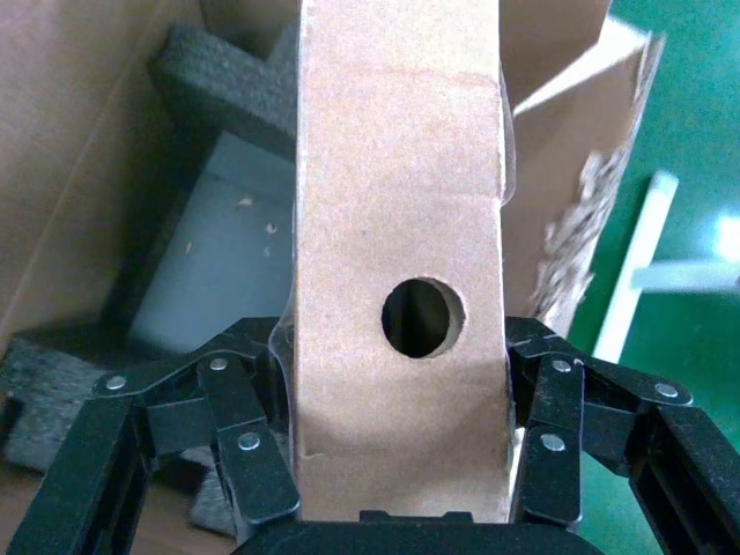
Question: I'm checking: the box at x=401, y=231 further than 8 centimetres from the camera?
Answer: Yes

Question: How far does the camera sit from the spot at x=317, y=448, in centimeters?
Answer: 11.4

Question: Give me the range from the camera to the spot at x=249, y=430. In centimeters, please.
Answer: 9.1

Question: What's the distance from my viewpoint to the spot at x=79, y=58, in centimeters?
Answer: 29.0

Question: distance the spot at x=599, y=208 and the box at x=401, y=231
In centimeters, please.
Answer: 20.9

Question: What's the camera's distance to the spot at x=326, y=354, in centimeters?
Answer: 11.5

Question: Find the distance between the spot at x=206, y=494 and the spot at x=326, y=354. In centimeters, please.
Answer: 30.2

